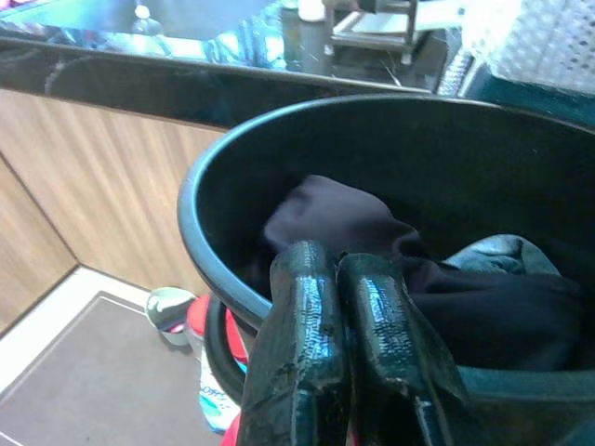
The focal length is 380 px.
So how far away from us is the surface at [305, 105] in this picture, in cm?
About 32.4 cm from the camera.

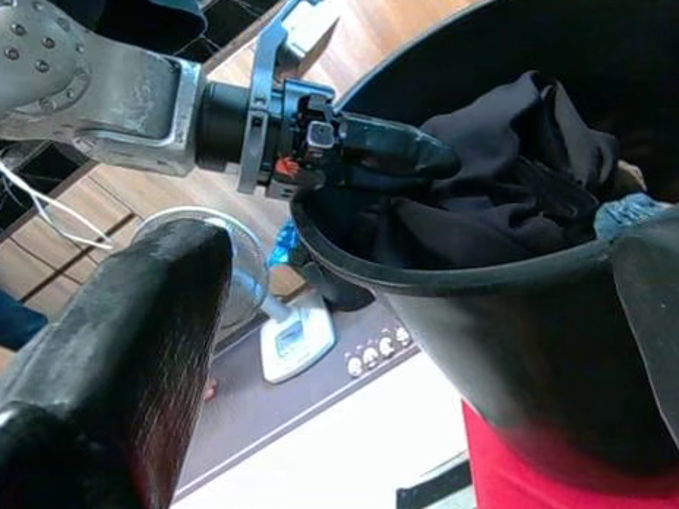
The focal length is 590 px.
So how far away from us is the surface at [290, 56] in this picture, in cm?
About 32.9 cm from the camera.

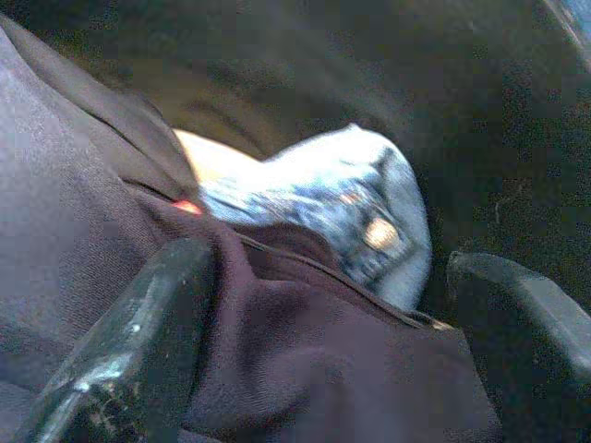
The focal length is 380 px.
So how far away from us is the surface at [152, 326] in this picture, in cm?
About 6.4 cm from the camera.

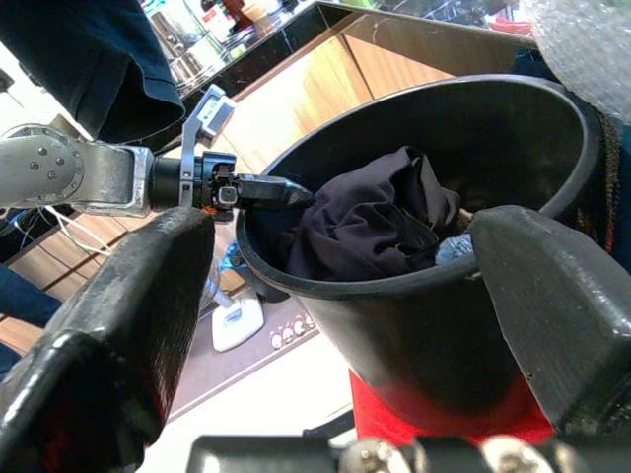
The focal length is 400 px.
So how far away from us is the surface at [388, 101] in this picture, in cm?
About 47.0 cm from the camera.

